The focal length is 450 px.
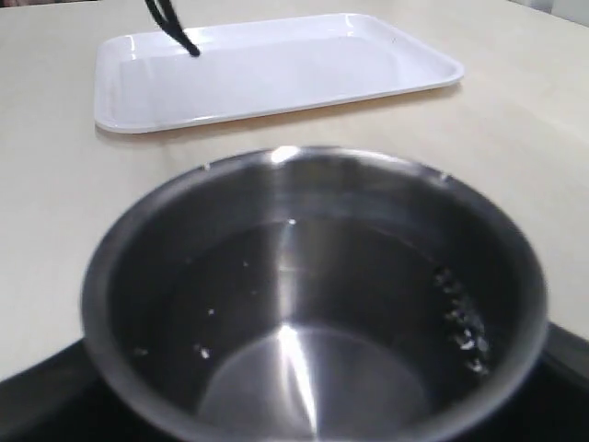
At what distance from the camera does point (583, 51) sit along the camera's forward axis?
0.42 m

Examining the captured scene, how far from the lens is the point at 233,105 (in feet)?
1.04

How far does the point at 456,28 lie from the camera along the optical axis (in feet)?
1.55

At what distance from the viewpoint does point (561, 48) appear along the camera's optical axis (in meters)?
0.42

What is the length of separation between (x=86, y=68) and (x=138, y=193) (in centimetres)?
20.2

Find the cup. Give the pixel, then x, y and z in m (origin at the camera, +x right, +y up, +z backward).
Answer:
[313, 295], at (0.006, -0.026, -0.126)

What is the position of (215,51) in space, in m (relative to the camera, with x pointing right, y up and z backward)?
(-0.070, 0.136, -0.408)

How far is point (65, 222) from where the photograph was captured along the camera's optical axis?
21.3 cm

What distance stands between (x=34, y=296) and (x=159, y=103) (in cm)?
17.8

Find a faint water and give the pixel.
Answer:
[313, 369]

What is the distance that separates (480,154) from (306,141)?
0.10 metres

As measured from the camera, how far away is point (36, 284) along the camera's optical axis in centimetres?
18.2

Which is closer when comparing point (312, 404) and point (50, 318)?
point (312, 404)

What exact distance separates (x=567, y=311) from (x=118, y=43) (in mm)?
386

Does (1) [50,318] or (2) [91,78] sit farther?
(2) [91,78]

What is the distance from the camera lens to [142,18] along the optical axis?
501mm

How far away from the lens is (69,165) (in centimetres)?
25.4

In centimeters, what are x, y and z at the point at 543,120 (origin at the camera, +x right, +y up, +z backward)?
(16.4, 5.4, -30.1)
